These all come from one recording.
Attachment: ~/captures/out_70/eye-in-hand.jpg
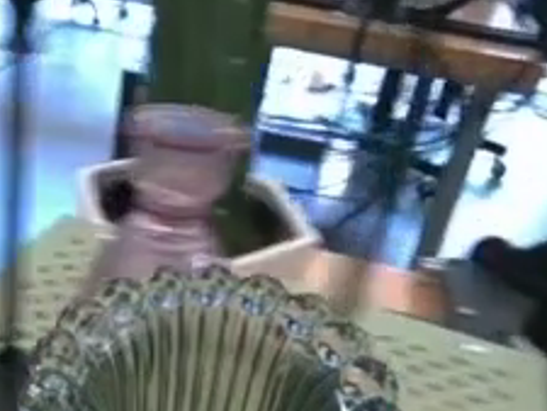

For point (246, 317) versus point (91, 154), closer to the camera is point (246, 317).
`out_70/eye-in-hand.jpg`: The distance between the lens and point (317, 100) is 317 centimetres.
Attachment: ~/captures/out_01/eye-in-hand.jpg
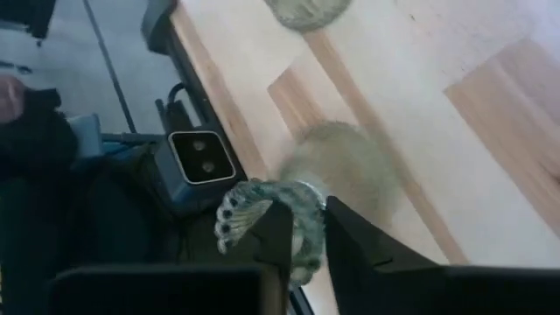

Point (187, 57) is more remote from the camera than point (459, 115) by 10 centimetres.
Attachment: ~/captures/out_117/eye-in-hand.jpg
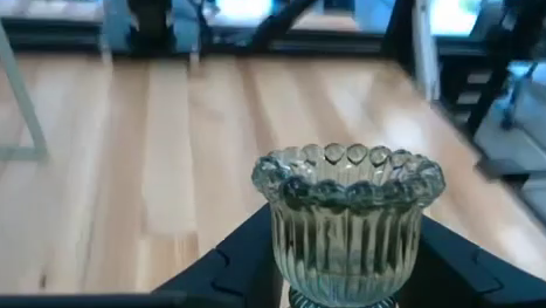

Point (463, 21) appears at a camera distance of 66 centimetres.
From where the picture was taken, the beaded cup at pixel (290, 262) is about 8 centimetres away.
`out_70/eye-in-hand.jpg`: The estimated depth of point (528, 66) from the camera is 171 centimetres.
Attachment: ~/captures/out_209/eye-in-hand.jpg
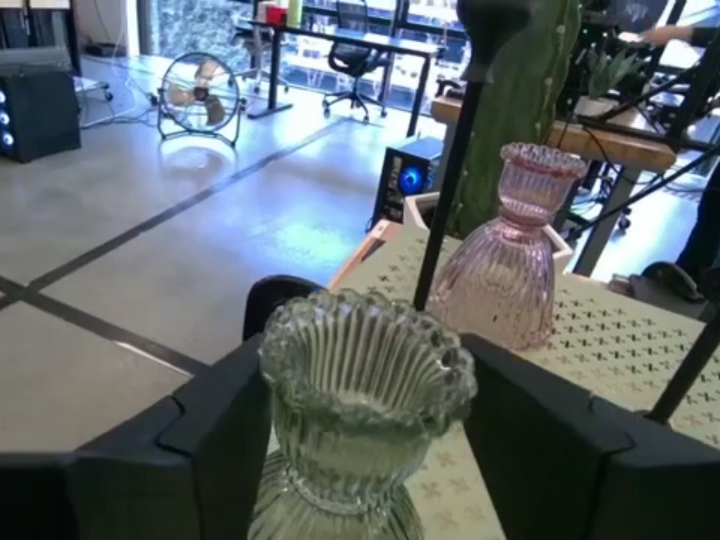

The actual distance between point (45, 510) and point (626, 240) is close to 306 centimetres.
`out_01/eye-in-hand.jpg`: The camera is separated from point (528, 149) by 11 centimetres.
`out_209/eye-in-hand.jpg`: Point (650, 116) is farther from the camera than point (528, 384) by 170 centimetres.
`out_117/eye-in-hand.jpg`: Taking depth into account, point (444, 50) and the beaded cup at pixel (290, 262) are 63 centimetres apart.
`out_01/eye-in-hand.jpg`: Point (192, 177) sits 19 centimetres from the camera.
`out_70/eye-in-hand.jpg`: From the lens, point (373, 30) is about 177 centimetres away.
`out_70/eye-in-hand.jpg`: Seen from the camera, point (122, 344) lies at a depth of 9 centimetres.
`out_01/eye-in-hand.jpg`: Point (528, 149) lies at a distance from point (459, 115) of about 3 centimetres.
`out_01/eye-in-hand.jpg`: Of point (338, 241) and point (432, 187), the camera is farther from point (432, 187).
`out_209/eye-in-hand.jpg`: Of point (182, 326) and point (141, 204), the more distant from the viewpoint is point (141, 204).
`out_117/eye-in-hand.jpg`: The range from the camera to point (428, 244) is 8 centimetres.
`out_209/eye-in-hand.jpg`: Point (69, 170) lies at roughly 263 centimetres from the camera.
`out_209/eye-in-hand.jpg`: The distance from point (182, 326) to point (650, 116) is 180 centimetres.
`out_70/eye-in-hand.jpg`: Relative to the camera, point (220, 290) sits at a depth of 10 centimetres.
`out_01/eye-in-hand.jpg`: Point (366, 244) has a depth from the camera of 7 centimetres.
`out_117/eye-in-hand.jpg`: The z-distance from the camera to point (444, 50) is 61 centimetres.
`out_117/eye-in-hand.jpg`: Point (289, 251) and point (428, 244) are 3 centimetres apart.
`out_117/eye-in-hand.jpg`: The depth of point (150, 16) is 49 centimetres.
